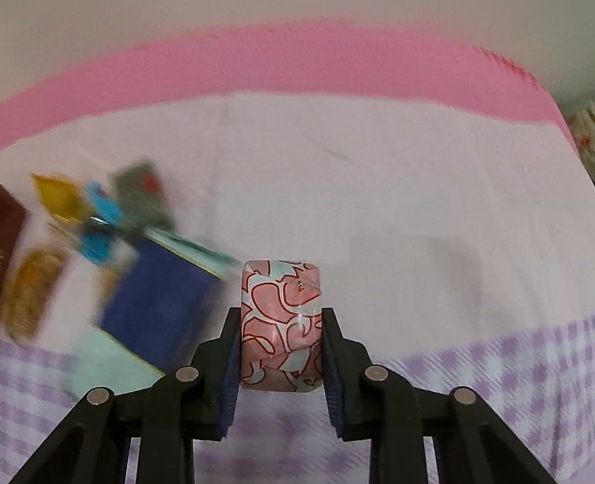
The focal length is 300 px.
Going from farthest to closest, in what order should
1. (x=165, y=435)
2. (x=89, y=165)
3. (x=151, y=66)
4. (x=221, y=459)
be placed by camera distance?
(x=151, y=66), (x=89, y=165), (x=221, y=459), (x=165, y=435)

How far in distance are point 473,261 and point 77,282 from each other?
299 millimetres

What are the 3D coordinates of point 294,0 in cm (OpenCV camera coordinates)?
(0.1, -29.1, 27.4)

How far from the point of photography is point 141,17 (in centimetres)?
26.5

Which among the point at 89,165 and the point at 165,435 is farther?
the point at 89,165

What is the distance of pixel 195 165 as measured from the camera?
0.23m

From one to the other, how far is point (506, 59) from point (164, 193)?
1.660 feet

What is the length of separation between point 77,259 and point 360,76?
324 mm

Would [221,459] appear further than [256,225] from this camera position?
No

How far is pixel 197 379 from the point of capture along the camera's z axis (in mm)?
72

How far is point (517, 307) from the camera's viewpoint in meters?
0.18

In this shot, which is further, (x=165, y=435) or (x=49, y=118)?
(x=49, y=118)

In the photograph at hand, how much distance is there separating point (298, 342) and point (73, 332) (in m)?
0.18

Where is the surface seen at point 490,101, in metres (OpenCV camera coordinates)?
(0.238, -0.165, 0.277)

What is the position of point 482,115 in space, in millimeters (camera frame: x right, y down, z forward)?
(211, -140, 269)

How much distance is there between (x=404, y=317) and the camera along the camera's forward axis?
0.18 m

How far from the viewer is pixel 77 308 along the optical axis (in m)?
0.17

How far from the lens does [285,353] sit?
0.327 feet

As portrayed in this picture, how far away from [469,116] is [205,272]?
30.2 centimetres

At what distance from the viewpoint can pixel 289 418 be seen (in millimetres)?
152

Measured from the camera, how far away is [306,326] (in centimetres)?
10.3

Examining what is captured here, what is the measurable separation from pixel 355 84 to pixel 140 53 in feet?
0.96

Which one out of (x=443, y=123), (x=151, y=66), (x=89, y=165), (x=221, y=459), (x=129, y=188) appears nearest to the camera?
(x=221, y=459)
